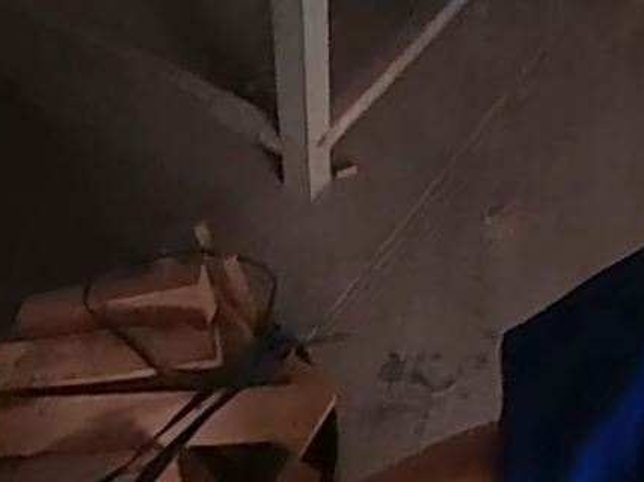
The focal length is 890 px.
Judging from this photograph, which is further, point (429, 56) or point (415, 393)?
point (429, 56)

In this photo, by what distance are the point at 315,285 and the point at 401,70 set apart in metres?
0.537

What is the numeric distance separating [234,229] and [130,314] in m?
0.899

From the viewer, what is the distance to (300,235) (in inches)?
78.63

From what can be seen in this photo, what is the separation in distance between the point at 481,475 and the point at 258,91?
6.335 ft

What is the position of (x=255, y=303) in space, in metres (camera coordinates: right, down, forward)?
(-0.090, 0.084, 1.196)

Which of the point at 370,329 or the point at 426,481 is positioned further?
the point at 370,329

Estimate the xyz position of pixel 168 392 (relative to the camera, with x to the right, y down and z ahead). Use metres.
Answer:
(-0.182, 0.180, 1.049)

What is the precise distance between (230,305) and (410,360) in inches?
21.28

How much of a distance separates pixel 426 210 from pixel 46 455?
105.0 centimetres

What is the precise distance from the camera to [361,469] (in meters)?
1.590

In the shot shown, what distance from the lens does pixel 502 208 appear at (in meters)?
1.833

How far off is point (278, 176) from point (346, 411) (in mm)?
677

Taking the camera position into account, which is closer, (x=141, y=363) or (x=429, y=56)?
(x=141, y=363)

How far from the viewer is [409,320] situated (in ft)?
5.596

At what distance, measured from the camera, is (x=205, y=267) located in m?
1.181

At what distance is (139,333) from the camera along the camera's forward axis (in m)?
1.086

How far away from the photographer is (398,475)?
496mm

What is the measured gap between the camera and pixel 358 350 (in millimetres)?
1633

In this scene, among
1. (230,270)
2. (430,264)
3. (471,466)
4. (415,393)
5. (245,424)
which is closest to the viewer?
(471,466)

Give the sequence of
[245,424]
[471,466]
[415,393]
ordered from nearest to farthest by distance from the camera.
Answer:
[471,466] → [245,424] → [415,393]

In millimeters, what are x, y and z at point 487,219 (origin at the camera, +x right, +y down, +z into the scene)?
(345, -45, 1844)

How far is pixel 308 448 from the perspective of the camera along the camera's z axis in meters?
1.109
